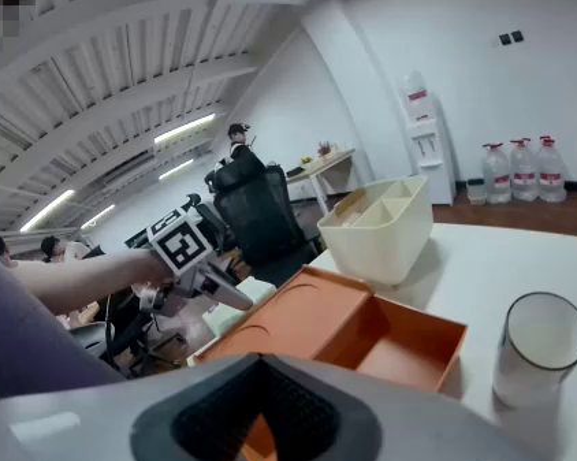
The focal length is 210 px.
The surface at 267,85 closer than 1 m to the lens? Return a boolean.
False
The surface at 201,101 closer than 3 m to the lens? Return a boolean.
False
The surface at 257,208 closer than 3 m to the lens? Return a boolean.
True
